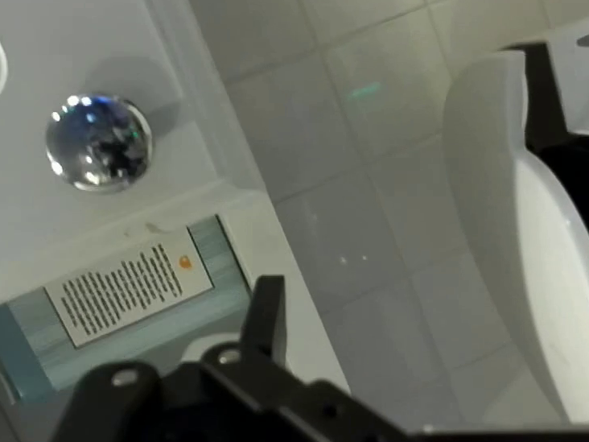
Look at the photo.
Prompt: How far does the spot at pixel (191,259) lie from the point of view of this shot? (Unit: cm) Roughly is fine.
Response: About 33 cm from the camera.

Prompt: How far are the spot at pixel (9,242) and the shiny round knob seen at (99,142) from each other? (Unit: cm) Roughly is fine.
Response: About 5 cm.

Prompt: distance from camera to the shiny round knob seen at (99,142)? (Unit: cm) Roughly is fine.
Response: About 18 cm.

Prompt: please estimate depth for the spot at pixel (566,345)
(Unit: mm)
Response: 255 mm, roughly.

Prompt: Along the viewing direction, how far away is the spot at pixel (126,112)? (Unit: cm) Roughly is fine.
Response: Roughly 19 cm from the viewpoint.

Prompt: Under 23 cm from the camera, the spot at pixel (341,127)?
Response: No

